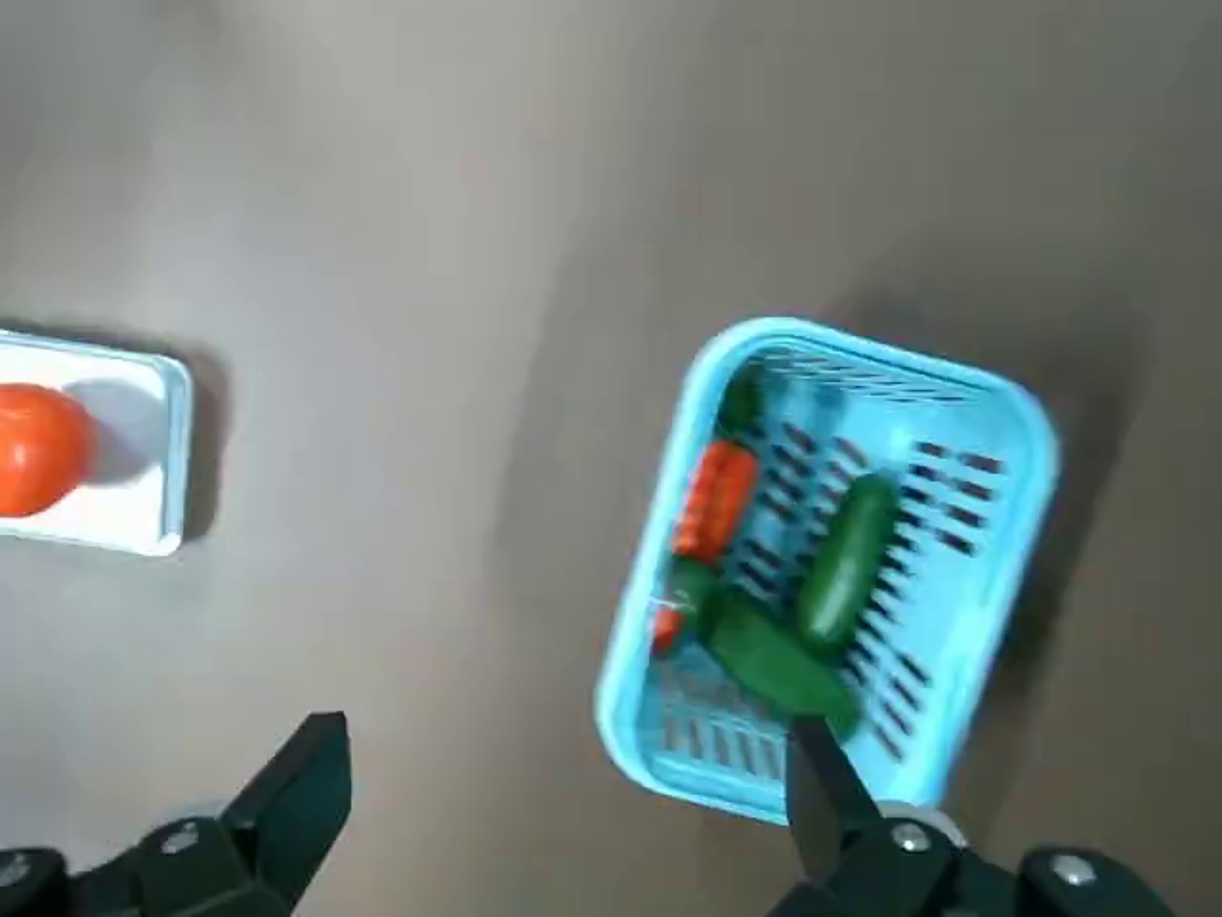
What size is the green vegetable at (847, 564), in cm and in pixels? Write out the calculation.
Physical size ≈ 13.1 cm
Edges: (810, 648), (886, 479)
Size in pixels = √((886 − 810)² + (648 − 479)²) = 185 px
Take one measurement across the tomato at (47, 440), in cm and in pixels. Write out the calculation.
Physical size ≈ 7.6 cm
Edges: (47, 388), (47, 507)
Size in pixels = 507 − 388 = 119 px
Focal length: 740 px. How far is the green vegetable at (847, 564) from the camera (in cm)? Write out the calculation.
Distance = focal length × physical size ÷ size in pixels = 740 × 13.1 ÷ 185 = 52.4 cm
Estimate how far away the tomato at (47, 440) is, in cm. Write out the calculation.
Distance = focal length × physical size ÷ size in pixels = 740 × 7.6 ÷ 119 = 47.3 cm
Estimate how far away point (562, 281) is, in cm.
53.3
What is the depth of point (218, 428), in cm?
55.2
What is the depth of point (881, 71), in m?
0.510
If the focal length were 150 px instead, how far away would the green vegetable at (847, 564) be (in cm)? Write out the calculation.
Distance = focal length × physical size ÷ size in pixels = 150 × 13.1 ÷ 185 = 10.6 cm
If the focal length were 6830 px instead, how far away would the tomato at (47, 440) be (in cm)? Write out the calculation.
Distance = focal length × physical size ÷ size in pixels = 6830 × 7.6 ÷ 119 = 436.2 cm
